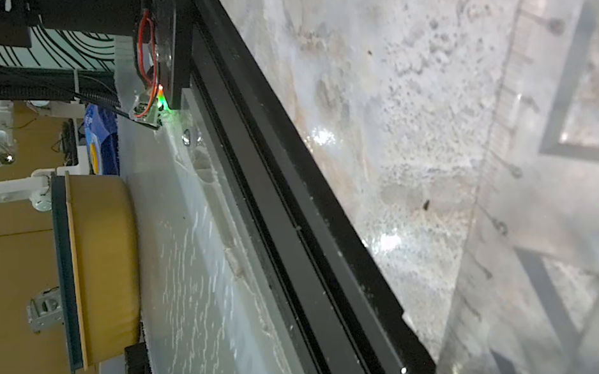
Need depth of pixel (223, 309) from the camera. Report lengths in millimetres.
Its depth is about 250 mm.

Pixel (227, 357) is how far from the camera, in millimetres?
I'd say 260 mm.

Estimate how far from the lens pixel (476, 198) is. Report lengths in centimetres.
7.6 cm, roughly.

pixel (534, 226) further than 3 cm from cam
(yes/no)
yes

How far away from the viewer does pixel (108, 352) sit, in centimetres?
That's 68.3 cm.

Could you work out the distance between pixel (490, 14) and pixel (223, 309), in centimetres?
That's roughly 21.3 cm.

